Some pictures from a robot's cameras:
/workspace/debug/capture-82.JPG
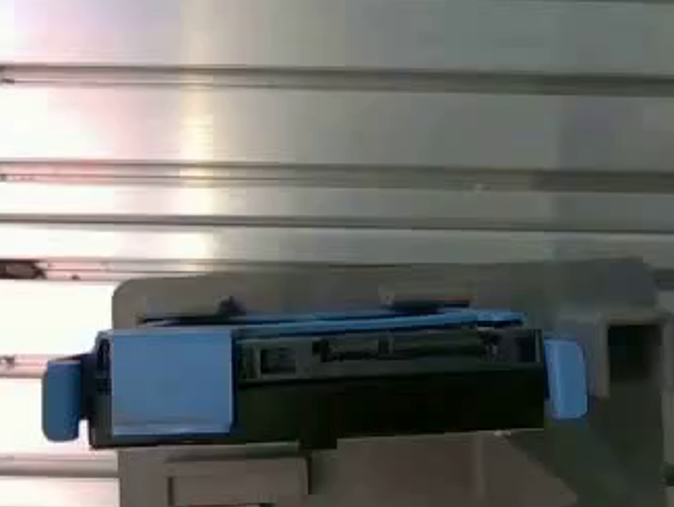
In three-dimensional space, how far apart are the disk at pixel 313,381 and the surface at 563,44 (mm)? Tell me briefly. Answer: Roughly 221 mm in a straight line.
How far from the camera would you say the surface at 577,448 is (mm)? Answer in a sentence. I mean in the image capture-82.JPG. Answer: Its depth is about 330 mm.
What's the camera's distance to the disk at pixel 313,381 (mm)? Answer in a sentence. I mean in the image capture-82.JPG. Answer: It's 180 mm away.
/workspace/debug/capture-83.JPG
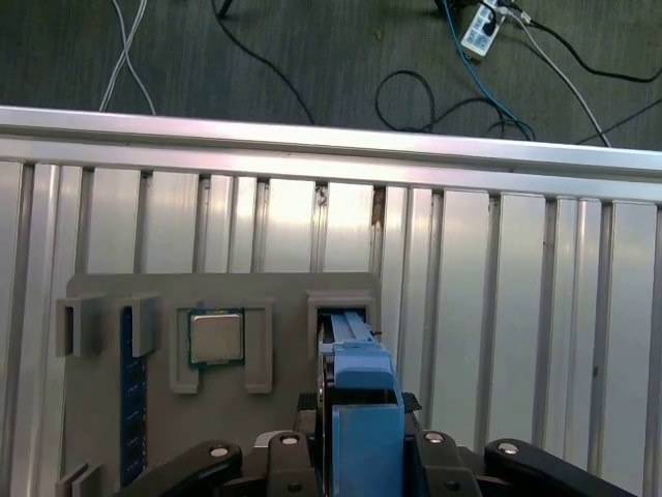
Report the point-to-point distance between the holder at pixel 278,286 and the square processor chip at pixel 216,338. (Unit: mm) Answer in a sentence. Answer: The distance is about 51 mm.
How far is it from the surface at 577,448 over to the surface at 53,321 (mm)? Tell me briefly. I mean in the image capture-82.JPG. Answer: roughly 218 mm
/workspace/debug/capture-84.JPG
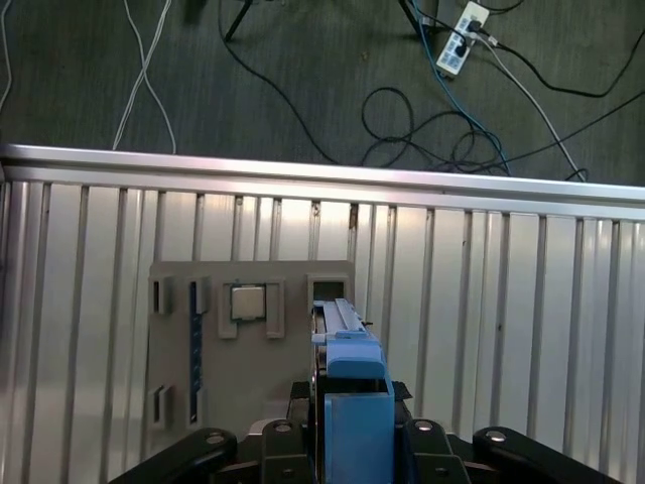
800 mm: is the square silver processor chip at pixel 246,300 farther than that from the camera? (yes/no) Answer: no
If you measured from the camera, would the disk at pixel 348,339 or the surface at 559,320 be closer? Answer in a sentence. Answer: The disk at pixel 348,339 is closer to the camera.
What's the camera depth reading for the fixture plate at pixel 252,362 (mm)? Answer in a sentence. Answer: It's 402 mm away.
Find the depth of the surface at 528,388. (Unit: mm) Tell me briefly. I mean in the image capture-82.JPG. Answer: Depth: 182 mm.
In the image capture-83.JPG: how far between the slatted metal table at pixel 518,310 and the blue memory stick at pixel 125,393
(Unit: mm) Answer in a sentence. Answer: It comes to 261 mm.
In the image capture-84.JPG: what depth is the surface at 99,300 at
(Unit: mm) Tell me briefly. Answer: 410 mm, roughly.
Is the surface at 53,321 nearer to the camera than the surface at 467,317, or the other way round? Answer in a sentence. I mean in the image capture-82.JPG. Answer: That's the surface at 467,317.
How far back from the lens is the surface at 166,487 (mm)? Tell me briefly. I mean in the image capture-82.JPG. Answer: Around 313 mm.
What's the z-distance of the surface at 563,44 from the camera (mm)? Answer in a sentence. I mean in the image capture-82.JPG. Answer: That's 341 mm.
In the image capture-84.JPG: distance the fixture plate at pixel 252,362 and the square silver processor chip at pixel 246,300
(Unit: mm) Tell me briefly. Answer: approx 63 mm
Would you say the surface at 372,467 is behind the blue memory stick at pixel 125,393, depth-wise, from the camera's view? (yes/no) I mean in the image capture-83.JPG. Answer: no
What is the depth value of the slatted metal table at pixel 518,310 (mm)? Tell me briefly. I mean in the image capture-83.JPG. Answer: Roughly 282 mm.
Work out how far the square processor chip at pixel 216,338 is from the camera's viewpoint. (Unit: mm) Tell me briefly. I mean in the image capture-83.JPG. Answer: 260 mm or so.
